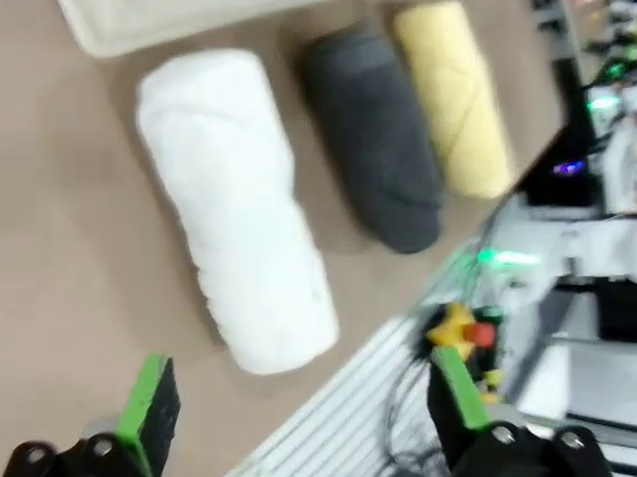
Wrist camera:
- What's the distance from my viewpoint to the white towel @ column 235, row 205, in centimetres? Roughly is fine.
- I'd say 26 cm.
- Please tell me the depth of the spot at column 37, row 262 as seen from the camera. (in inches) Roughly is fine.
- Somewhere near 9 in.
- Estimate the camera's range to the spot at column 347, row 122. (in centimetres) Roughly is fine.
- I'd say 36 cm.
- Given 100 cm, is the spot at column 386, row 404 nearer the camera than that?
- yes
